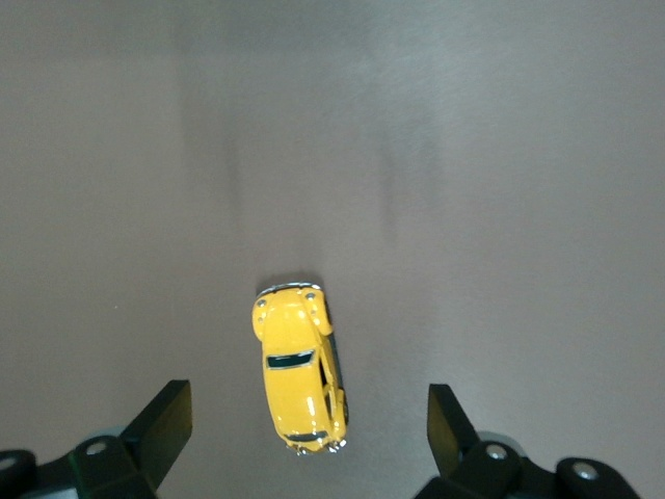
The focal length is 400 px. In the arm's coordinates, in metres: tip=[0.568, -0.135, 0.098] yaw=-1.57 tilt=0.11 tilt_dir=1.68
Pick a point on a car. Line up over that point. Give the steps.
Car: pixel (300, 375)
Where the gripper would land: (337, 333)
Gap right in the picture ≈ -0.020 m
Gap up in the picture ≈ -0.019 m
Picture right, in the arm's axes = (cos(yaw), sin(yaw)) = (cos(-1.57), sin(-1.57)) = (0.001, -1.000)
Picture up, in the arm's axes = (-sin(yaw), cos(yaw)) = (1.000, 0.001)
Move = gap right × picture right + gap up × picture up = -0.020 × (0.001, -1.000) + (-0.019) × (1.000, 0.001) = (-0.019, 0.020) m
New position = tip + move = (0.568, -0.135) + (-0.019, 0.020) = (0.549, -0.115) m
Distance to move = √((-0.019)² + 0.020²) = 0.028 m
Lined up before moving (within 0.02 m)? 0.028 ≥ 0.02, so no
